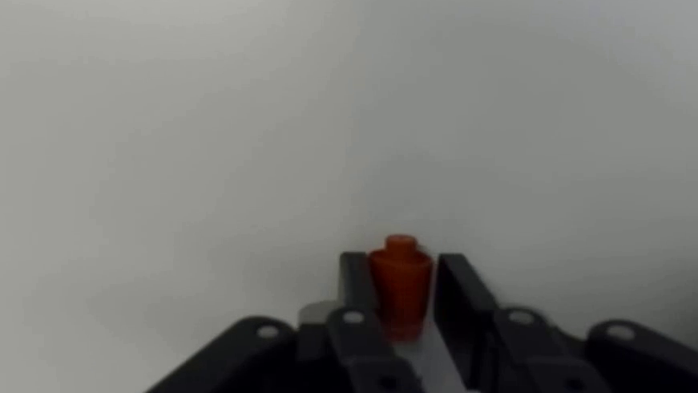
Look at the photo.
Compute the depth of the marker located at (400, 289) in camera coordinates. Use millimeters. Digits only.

162

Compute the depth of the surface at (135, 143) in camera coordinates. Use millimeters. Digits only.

162

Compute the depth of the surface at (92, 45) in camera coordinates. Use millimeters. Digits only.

157

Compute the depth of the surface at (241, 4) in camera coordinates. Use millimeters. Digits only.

159

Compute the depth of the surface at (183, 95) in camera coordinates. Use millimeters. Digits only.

161

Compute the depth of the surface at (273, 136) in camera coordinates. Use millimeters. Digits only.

165

